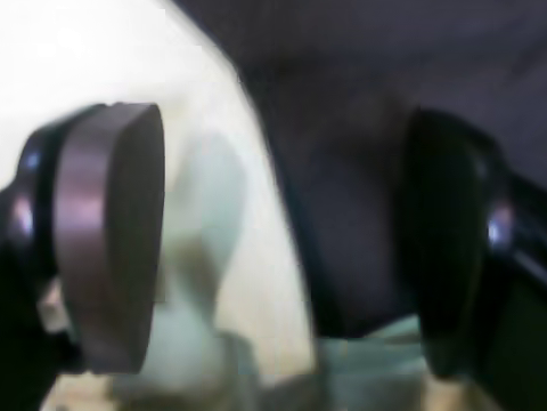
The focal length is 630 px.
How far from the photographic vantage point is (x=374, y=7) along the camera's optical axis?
5.65 inches

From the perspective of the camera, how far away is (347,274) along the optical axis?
13.7 centimetres

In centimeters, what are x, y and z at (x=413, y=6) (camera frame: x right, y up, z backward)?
(3.2, 4.5, -14.2)

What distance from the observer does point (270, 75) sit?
14.6 centimetres

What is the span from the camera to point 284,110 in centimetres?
14.5

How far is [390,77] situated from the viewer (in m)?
0.144

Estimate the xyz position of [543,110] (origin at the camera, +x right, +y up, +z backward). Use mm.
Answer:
(60, 21, -139)

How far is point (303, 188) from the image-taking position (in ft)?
0.462

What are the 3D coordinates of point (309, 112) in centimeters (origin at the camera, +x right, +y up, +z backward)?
(0.8, 2.2, -14.6)

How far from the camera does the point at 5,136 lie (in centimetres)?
14.1

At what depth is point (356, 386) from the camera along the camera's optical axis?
12.9 centimetres

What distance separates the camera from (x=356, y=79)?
0.475 feet
